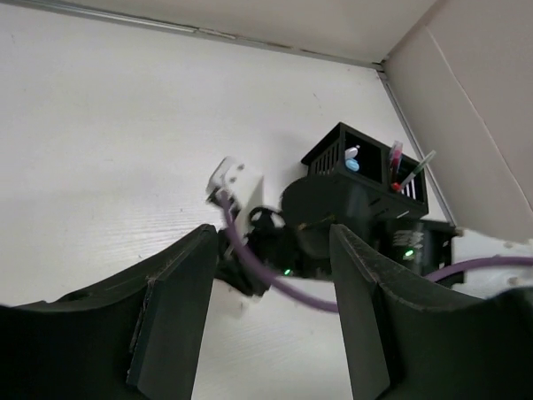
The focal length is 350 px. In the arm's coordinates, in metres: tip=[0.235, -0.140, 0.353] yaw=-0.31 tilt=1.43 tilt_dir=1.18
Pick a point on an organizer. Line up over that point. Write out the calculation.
Organizer: pixel (323, 160)
Going straight down, the gripper lands at: (147, 332)
Gap right in the image ≈ 0.224 m
Gap up in the image ≈ 0.277 m
Image right, in the arm's axes = (cos(yaw), sin(yaw)) = (cos(-0.31), sin(-0.31)) = (0.952, -0.305)
Image up, in the arm's axes = (-sin(yaw), cos(yaw)) = (0.305, 0.952)
Move = gap right * image right + gap up * image up = 0.224 * (0.952, -0.305) + 0.277 * (0.305, 0.952) = (0.298, 0.195) m
Goal = tip + move = (0.235, -0.140) + (0.298, 0.195) = (0.533, 0.055) m
Length of the move = sqrt(0.298^2 + 0.195^2) = 0.356 m
Lined up before moving (within 0.02 m)? 0.356 >= 0.02, so no
